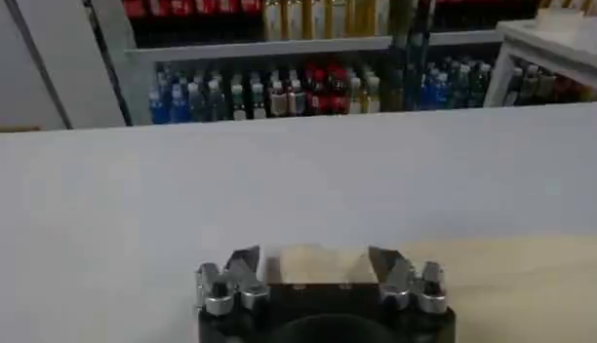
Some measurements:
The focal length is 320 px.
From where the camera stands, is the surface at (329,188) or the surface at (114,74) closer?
Out of the surface at (329,188) and the surface at (114,74), closest to the camera is the surface at (329,188).
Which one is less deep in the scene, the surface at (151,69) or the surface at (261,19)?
Between the surface at (151,69) and the surface at (261,19), the one closer to the camera is the surface at (261,19).
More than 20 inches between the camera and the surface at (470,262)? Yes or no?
no
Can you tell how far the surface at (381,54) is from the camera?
Looking through the camera, the surface at (381,54) is about 46.5 inches away.
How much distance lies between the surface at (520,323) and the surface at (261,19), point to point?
The surface at (520,323) and the surface at (261,19) sit about 42.0 inches from each other.
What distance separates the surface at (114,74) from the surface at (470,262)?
The estimated distance from the surface at (470,262) to the surface at (114,74) is 42.4 inches.
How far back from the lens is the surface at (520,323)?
The distance from the camera to the surface at (520,323) is 7.9 inches.
